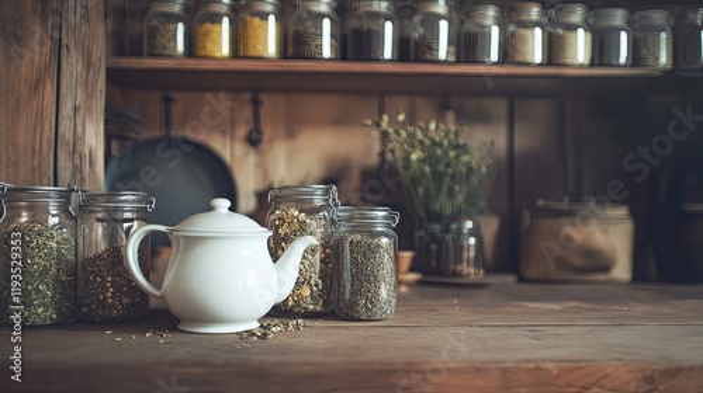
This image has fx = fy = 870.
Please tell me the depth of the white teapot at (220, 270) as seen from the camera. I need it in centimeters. 107.2cm
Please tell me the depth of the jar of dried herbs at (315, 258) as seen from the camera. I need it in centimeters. 117.6cm
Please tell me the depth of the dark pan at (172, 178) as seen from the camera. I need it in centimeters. 155.6cm
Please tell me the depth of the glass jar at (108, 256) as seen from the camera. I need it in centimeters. 114.1cm
